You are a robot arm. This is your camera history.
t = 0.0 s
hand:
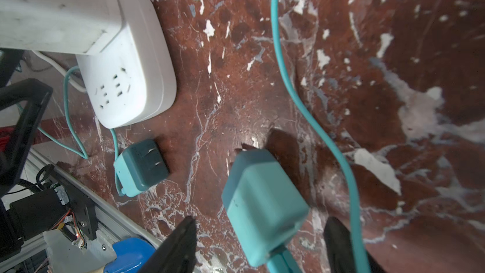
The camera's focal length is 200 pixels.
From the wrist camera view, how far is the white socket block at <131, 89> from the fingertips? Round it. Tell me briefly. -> About 0.13 meters.
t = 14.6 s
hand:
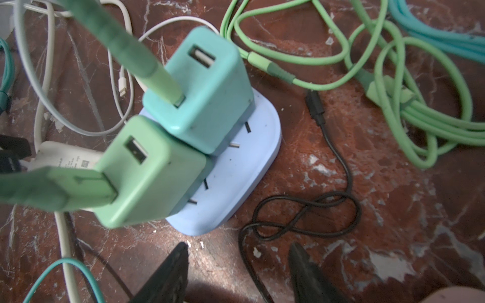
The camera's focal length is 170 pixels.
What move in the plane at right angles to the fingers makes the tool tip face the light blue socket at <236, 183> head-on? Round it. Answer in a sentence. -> Move the gripper 0.00 meters right and 0.03 meters up.
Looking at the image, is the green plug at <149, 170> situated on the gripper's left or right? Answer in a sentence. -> The answer is left.
